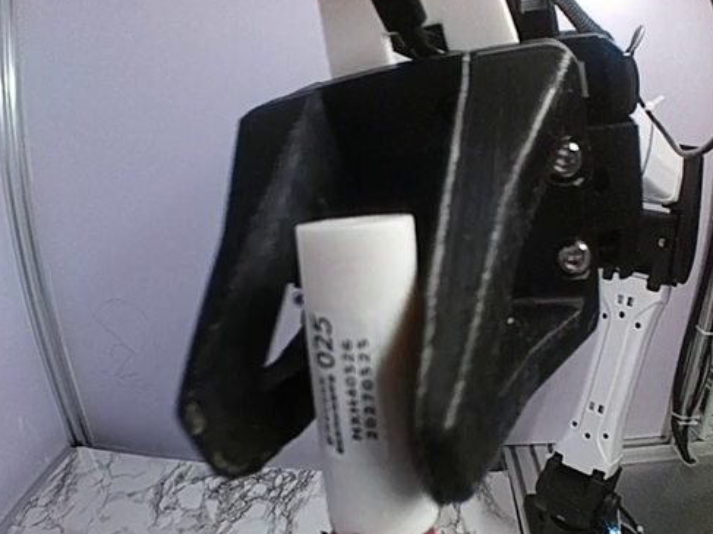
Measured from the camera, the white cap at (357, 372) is 6.1 cm away.
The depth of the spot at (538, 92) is 7.7 cm.
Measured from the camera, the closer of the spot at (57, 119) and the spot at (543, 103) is the spot at (543, 103).
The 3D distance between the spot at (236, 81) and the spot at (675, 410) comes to 78.6 cm.
